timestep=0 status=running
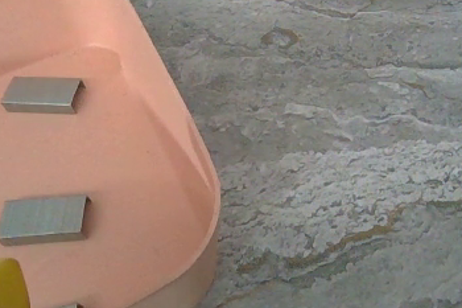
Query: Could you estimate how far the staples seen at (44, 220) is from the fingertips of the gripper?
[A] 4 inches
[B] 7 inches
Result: A
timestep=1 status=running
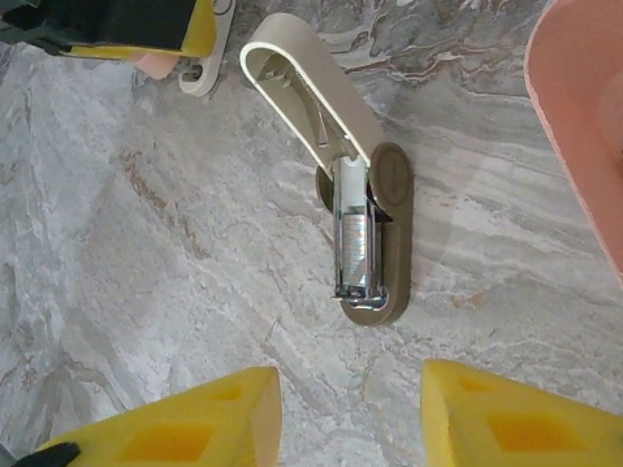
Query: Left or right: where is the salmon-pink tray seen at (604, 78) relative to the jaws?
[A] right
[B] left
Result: A
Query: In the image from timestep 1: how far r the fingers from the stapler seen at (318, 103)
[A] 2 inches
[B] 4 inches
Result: B
